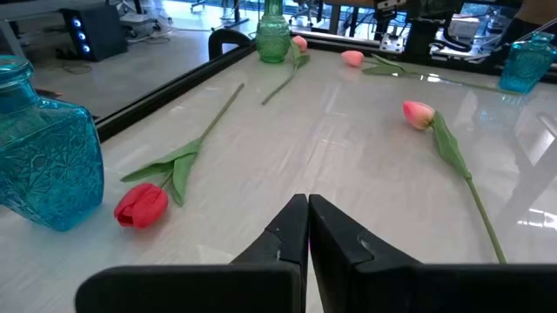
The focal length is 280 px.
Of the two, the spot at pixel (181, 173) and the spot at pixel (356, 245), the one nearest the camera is the spot at pixel (356, 245).
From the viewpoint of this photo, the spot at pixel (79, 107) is 20.5 cm away.
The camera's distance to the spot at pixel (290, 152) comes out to 33.6 cm.
